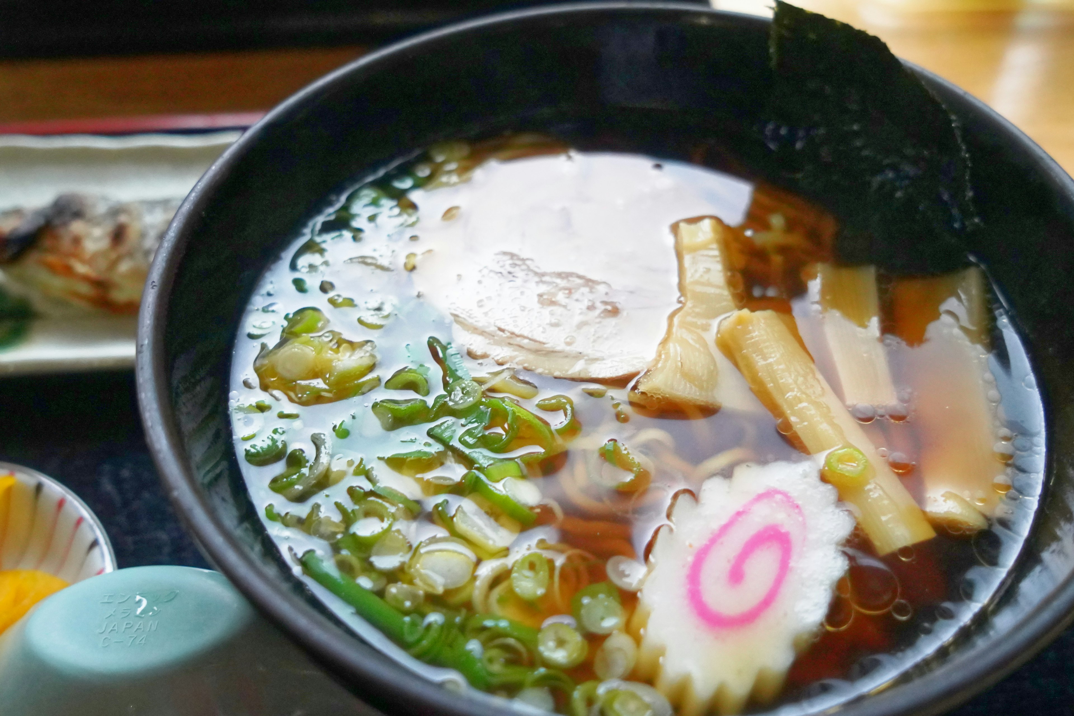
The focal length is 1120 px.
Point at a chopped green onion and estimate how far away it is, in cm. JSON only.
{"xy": [499, 496], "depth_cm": 20.9}
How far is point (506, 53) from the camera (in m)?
0.27
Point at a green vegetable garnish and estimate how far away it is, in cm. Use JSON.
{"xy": [316, 363], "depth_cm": 22.8}
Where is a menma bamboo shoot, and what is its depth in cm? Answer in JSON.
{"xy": [949, 392], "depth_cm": 22.6}
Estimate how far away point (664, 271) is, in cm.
24.9
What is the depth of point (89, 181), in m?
0.32
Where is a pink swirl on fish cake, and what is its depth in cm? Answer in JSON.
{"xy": [741, 560], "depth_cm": 20.0}
